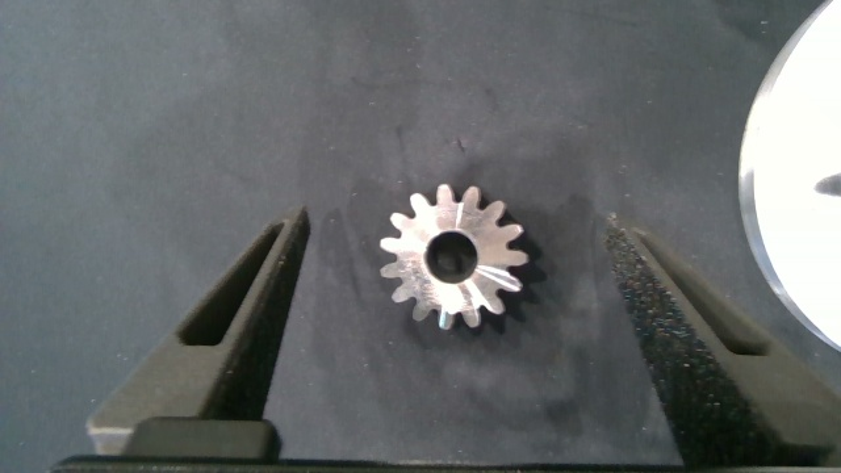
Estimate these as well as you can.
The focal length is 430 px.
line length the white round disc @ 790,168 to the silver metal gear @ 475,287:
102 mm.
